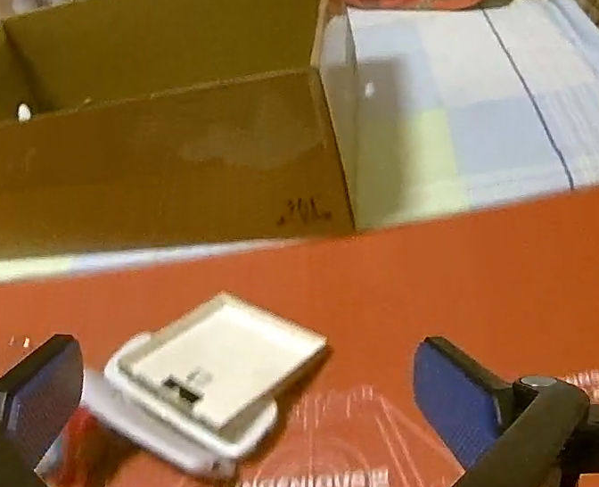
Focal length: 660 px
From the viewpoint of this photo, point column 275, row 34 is 0.58 m away.
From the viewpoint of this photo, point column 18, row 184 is 0.45 m away.
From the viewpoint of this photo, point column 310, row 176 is 0.42 m away.
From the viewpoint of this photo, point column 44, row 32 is 0.59 m away.
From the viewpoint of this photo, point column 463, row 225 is 0.44 m away.
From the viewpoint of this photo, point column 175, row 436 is 0.33 m away.
